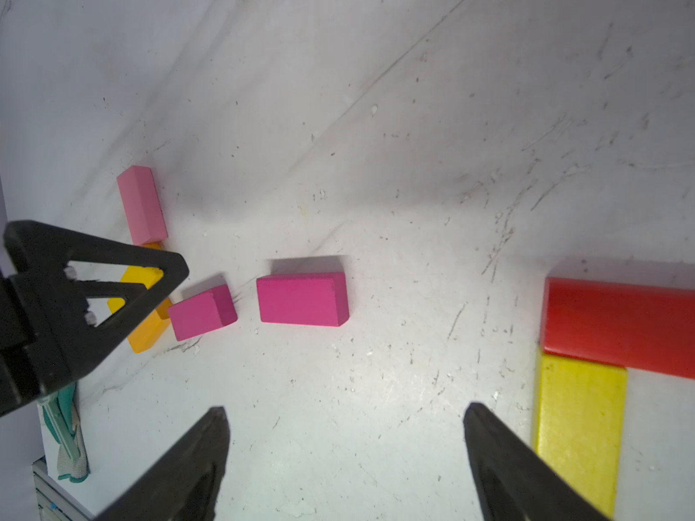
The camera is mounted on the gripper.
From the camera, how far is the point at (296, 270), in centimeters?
20.0 cm from the camera.
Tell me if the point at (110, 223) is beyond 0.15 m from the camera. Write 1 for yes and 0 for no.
1
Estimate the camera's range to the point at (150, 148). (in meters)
I'd say 0.252 m.
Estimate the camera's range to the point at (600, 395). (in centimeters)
Around 12.4 cm.
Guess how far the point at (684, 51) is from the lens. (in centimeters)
Its depth is about 11.0 cm.
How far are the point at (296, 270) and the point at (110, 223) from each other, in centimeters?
23.4 cm or so.
